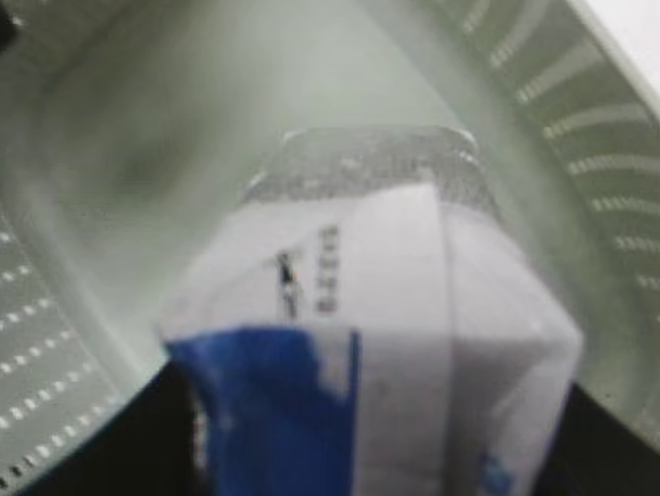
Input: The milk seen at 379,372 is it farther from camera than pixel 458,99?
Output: no
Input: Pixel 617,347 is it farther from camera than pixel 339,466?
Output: yes
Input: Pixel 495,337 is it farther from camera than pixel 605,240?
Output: no
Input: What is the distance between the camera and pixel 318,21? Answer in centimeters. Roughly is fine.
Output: 26
